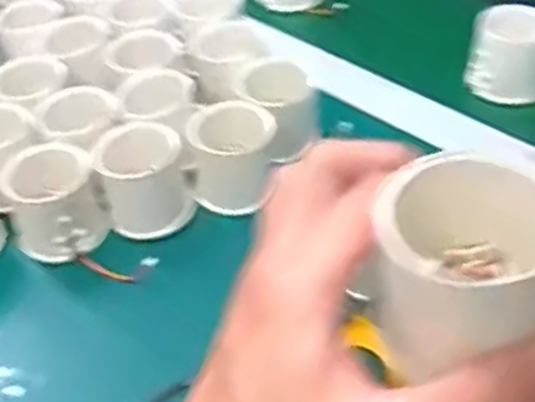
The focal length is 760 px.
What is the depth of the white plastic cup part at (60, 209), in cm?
47.7
